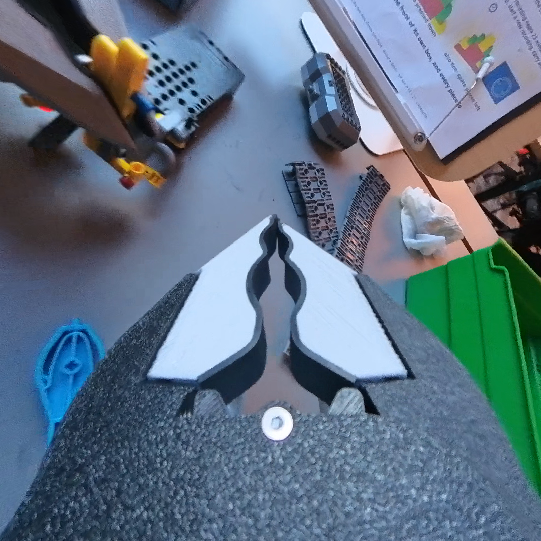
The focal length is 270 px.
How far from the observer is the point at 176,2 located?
22.3 cm

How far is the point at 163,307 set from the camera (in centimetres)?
8.5

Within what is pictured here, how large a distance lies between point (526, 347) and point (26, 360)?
1.652 feet

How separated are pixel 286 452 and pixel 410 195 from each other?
0.380 meters

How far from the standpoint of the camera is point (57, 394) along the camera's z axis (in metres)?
0.134

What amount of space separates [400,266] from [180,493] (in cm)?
33.4

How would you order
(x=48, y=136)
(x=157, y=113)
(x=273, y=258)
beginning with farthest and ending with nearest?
(x=273, y=258) → (x=157, y=113) → (x=48, y=136)

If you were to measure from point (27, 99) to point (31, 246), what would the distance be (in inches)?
2.86

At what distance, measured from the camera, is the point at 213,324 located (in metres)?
0.079

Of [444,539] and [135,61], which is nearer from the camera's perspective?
[444,539]

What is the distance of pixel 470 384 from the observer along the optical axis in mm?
63

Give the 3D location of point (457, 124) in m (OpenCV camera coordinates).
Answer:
(0.204, -0.160, 0.276)

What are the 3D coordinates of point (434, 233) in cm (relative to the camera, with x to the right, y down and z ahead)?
(22.0, -5.2, 35.0)

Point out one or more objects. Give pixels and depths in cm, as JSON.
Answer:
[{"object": "instruction board", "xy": [445, 15], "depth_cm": 24.1}, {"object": "beam", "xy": [118, 71], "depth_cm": 9.8}]

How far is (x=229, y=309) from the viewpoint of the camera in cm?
8.3

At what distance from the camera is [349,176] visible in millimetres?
318

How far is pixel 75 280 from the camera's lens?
0.151 m

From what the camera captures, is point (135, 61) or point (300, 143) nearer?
point (135, 61)
